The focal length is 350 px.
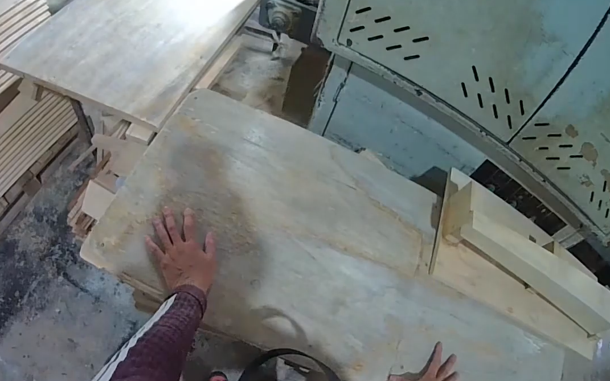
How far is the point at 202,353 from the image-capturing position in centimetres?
122.3

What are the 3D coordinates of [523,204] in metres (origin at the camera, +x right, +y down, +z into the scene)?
(0.689, 0.044, 0.932)

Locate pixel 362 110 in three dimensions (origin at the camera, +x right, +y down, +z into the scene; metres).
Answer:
(0.159, -0.209, 0.919)

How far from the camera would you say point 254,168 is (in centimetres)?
72.1

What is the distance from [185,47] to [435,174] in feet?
2.48

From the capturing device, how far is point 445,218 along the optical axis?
2.534 feet

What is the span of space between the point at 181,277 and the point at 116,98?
1.431 feet

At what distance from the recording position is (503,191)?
897 mm

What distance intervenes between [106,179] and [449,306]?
0.91 metres

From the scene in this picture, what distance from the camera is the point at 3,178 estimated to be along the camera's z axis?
1.04m

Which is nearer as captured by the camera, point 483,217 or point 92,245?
point 92,245

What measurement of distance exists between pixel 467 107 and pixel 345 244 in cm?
40.7

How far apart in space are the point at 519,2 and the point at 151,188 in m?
0.81

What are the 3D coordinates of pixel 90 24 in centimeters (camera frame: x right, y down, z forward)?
(-58.4, -48.9, 78.3)

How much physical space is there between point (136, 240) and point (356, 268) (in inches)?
16.69

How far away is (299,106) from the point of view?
1.51m

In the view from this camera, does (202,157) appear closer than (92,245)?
No

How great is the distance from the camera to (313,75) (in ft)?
4.49

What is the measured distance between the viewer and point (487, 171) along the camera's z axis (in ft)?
2.87

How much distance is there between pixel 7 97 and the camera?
964 mm

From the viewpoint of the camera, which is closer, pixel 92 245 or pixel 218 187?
pixel 92 245
